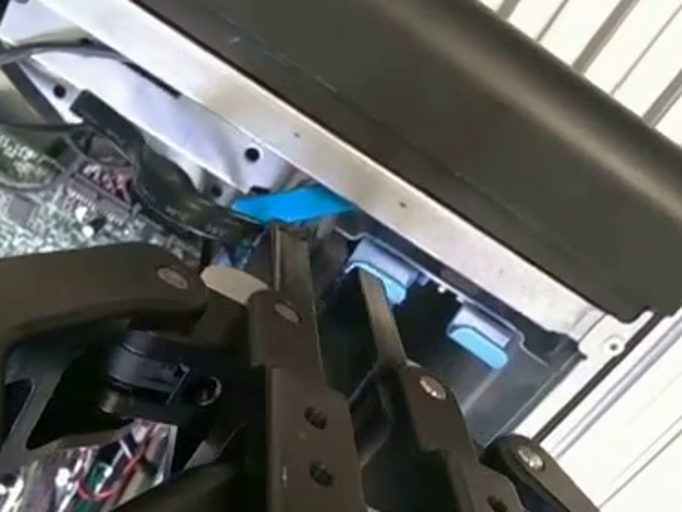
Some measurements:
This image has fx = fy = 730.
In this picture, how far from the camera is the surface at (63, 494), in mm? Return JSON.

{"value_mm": 315}

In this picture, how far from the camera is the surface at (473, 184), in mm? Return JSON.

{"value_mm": 162}

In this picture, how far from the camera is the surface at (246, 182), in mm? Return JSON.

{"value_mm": 238}

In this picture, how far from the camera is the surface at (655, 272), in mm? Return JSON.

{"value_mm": 167}

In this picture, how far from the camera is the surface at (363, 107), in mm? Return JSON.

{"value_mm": 157}

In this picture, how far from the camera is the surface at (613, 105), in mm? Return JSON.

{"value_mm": 164}

